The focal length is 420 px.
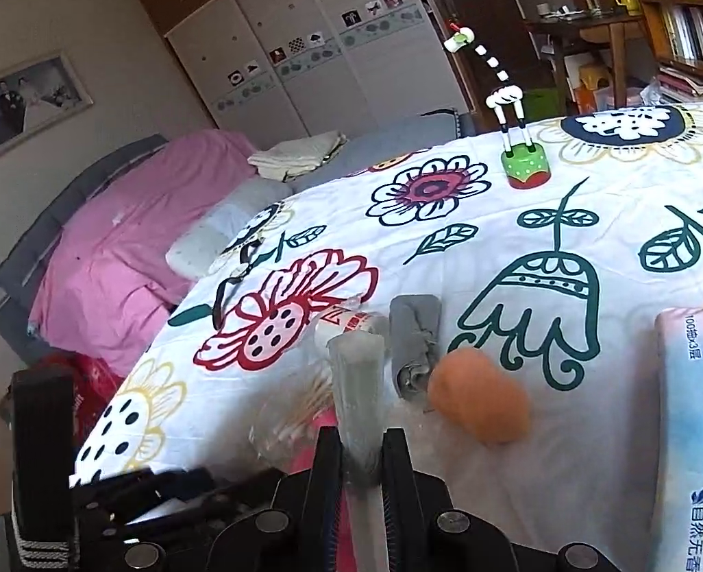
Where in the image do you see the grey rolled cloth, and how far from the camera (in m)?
(416, 339), 0.252 m

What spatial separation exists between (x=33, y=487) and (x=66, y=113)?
3189 millimetres

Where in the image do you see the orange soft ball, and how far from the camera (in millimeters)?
[477, 404], 189 millimeters

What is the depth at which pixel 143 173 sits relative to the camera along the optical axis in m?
2.07

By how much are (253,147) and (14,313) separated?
1778mm

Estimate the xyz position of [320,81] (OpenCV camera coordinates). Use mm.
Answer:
(-281, -1844, 3471)

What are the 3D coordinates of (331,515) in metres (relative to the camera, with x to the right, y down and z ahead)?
(-0.004, 0.048, 0.080)

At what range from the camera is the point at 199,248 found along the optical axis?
1.54 m

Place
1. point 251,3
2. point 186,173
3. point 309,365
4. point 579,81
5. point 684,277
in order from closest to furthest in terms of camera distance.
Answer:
point 684,277 → point 309,365 → point 186,173 → point 579,81 → point 251,3

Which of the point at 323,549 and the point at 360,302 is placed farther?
the point at 360,302

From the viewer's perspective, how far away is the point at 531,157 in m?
0.36

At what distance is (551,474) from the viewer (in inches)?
6.52

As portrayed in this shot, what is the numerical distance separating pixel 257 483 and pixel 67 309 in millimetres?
1718

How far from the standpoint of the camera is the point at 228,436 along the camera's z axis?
29.2 cm

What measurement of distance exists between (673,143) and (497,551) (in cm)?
45.4

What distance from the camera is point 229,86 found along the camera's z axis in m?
3.62

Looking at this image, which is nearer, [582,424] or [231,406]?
[582,424]

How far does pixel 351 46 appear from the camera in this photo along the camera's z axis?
3.24m

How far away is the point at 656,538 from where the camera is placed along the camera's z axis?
0.290 ft

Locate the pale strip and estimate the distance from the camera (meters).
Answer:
(358, 387), 0.102 meters
